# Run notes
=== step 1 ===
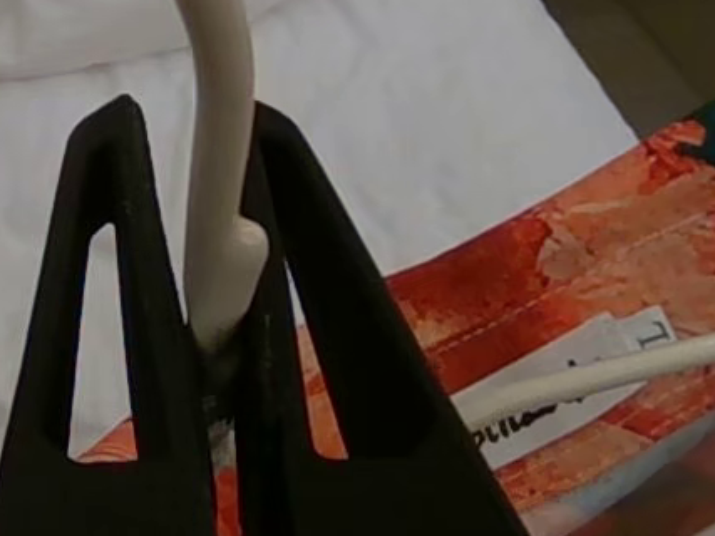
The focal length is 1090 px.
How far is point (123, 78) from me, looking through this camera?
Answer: 94.5 centimeters
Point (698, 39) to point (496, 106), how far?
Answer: 108.0 centimeters
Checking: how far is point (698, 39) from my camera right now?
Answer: 199.5 centimeters
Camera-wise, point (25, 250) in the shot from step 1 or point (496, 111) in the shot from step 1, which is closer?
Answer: Point (25, 250) in the shot from step 1
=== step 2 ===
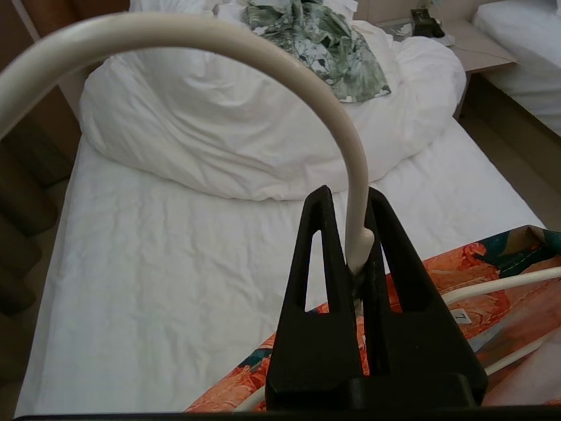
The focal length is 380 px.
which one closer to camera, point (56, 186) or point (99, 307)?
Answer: Point (99, 307)
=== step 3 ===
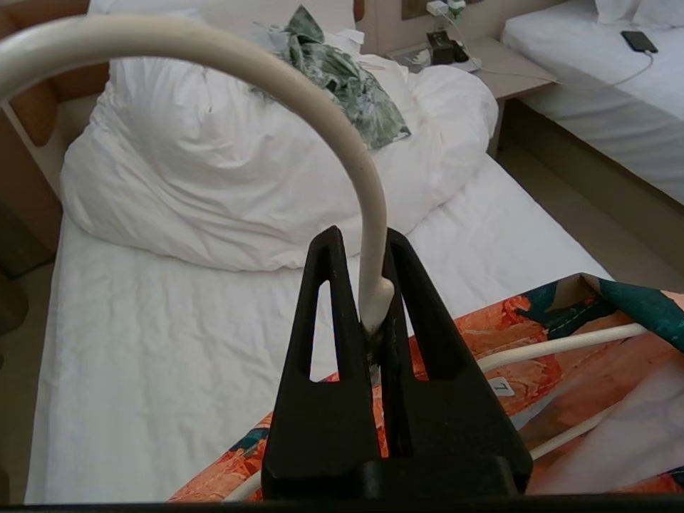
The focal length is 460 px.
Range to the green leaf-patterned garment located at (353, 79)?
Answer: 97.3 centimeters
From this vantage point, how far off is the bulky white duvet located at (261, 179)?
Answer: 95.7 centimeters
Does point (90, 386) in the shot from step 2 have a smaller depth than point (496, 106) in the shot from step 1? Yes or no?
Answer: Yes
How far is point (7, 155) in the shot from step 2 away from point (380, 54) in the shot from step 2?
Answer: 149.3 centimeters
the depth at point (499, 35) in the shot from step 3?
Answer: 210.2 centimeters
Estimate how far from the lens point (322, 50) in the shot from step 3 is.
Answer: 97.4 centimeters
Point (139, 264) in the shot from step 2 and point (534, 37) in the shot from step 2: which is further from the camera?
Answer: Point (534, 37) in the shot from step 2
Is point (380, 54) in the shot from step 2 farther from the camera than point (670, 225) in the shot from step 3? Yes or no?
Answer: No
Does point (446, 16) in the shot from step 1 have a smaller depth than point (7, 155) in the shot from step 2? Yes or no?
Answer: Yes
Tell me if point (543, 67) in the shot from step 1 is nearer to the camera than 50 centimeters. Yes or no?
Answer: No
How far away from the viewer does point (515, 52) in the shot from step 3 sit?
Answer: 194.6 centimeters
